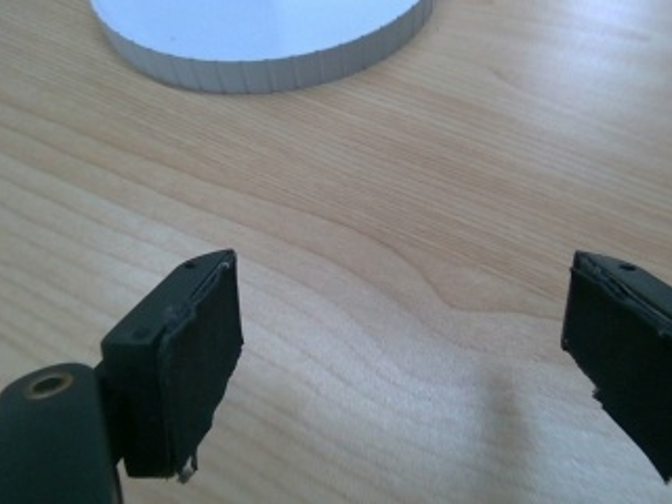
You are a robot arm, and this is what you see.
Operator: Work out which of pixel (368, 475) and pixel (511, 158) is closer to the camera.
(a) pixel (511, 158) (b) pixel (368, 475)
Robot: (b) pixel (368, 475)
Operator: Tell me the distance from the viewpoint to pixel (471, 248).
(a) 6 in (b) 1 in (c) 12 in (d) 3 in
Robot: (a) 6 in
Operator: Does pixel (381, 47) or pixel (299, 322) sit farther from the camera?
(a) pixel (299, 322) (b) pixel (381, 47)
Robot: (b) pixel (381, 47)
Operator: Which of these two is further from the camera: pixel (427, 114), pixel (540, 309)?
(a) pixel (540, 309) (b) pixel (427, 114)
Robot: (b) pixel (427, 114)
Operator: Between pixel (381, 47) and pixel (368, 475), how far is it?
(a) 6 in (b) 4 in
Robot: (a) 6 in
